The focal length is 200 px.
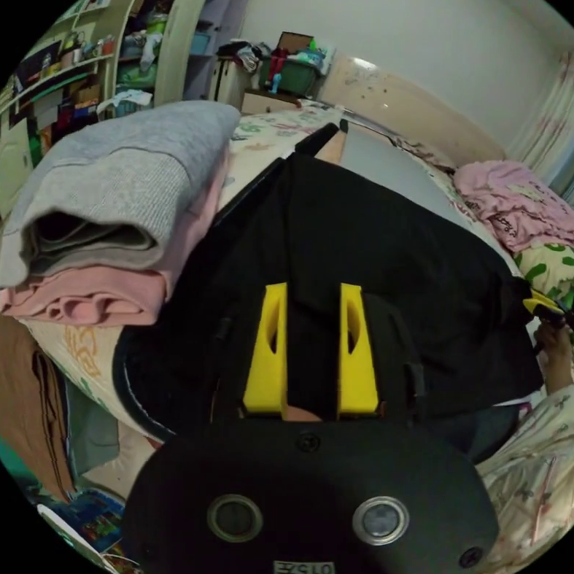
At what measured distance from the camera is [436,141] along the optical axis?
4.904 feet

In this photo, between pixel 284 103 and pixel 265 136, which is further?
pixel 284 103

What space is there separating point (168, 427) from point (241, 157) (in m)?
0.46

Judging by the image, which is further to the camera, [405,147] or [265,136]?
[405,147]

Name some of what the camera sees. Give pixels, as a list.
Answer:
- black t-shirt (400, 252)

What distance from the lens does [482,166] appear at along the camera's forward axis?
850 millimetres

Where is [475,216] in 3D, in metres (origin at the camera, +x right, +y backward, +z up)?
(0.952, -0.714, 0.358)

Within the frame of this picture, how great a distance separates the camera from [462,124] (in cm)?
122.8

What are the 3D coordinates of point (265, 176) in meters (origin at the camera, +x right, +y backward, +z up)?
(-0.041, -0.318, 0.187)

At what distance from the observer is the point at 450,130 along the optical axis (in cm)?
134.6

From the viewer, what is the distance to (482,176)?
810mm

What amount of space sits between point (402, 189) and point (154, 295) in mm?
595

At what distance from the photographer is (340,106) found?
5.214 feet

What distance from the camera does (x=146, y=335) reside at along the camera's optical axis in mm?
144

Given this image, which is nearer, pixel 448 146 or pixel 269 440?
pixel 269 440

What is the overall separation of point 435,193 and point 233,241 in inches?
32.06

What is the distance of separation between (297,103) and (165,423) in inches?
83.24

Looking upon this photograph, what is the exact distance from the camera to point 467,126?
1.22 metres
